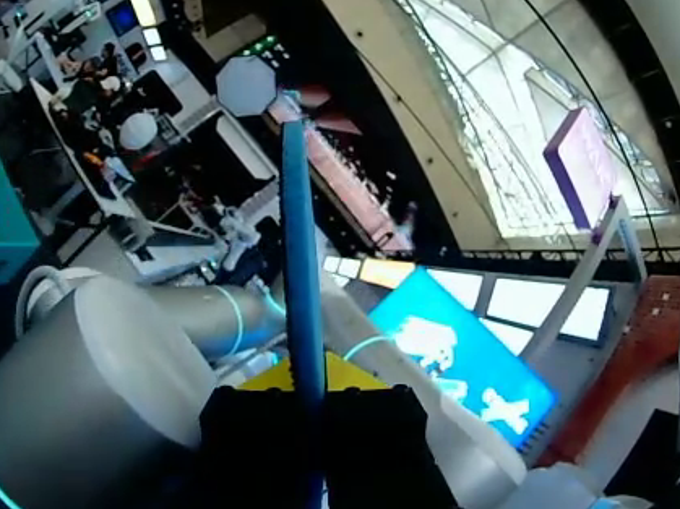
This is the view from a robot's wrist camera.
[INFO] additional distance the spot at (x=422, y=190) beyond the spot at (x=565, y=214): 2.3 m
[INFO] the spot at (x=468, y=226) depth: 6.4 m
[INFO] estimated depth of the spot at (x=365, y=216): 7.0 m
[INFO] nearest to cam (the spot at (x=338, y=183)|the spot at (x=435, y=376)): the spot at (x=435, y=376)
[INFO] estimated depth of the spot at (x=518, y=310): 3.2 m
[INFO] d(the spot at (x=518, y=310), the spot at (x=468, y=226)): 3.5 m
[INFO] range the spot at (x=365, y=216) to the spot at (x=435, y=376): 5.6 m
